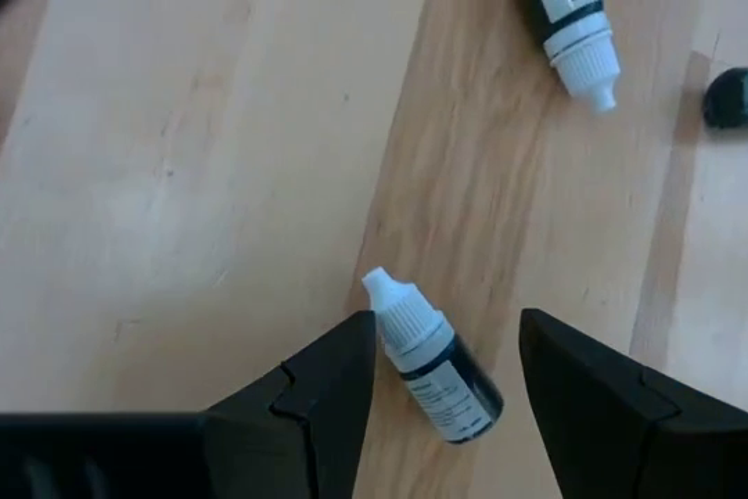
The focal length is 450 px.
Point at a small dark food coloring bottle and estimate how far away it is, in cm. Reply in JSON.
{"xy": [455, 392], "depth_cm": 10.8}
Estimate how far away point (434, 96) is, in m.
0.128
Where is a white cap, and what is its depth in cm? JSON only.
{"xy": [409, 318], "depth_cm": 10.8}
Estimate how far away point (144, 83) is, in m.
0.110
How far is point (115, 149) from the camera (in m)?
0.109
